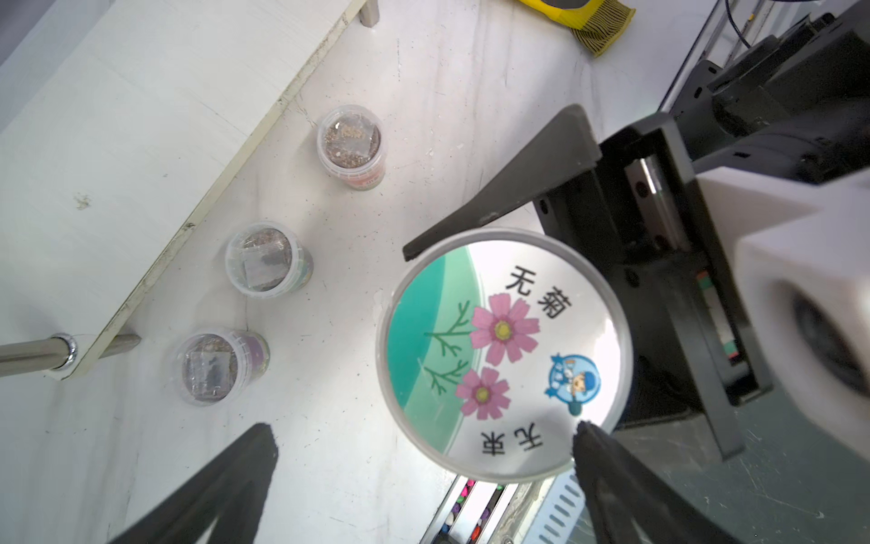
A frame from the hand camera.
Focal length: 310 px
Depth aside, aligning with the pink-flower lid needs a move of 25 millimeters right and 19 millimeters up.
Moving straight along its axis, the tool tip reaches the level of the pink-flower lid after 16 millimeters.
